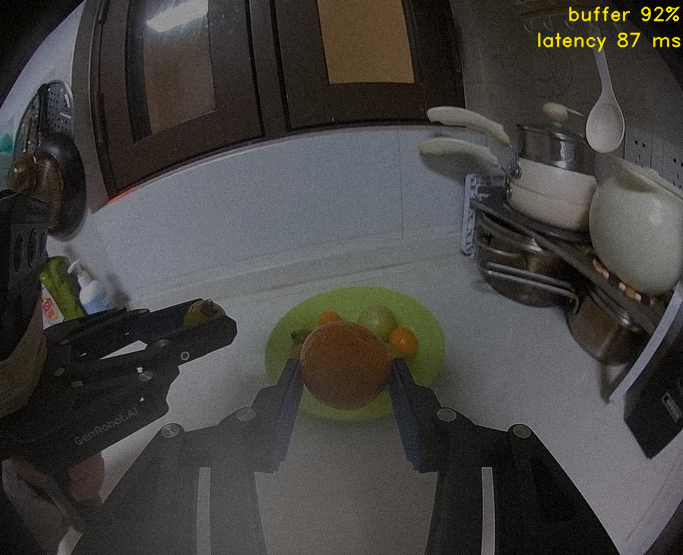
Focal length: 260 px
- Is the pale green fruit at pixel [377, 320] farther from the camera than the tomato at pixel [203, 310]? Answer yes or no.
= yes
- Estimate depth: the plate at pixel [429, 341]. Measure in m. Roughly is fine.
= 0.30
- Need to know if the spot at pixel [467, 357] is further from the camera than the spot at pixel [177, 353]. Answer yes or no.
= yes
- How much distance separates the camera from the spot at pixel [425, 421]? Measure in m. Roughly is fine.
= 0.07
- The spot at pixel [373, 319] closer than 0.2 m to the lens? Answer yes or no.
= no
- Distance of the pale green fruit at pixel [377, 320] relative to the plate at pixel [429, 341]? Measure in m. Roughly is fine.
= 0.07
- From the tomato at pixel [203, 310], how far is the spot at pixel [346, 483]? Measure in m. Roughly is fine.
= 0.19
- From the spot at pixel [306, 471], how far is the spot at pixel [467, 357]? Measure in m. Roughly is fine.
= 0.22
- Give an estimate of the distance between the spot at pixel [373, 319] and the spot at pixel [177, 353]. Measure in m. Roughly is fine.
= 0.23
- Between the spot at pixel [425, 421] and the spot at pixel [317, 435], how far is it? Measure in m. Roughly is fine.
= 0.20
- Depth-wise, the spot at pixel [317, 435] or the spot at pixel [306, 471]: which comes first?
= spot at pixel [306, 471]
